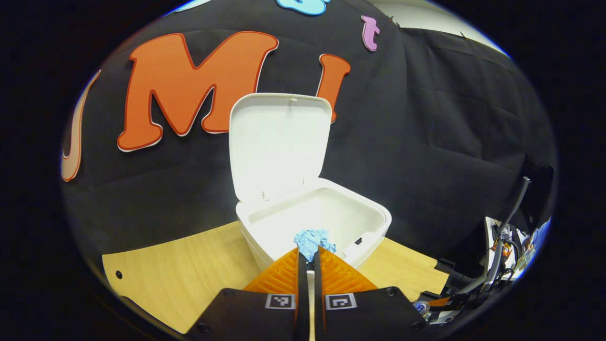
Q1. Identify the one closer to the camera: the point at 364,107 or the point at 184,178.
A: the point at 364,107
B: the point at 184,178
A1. B

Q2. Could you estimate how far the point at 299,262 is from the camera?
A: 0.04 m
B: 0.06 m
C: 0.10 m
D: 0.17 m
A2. C

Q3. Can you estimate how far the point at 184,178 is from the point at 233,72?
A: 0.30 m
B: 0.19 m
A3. A

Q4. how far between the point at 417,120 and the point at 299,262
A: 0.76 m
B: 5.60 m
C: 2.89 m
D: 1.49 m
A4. A

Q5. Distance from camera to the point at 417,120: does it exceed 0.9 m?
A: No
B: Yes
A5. A

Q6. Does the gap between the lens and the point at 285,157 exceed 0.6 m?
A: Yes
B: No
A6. B

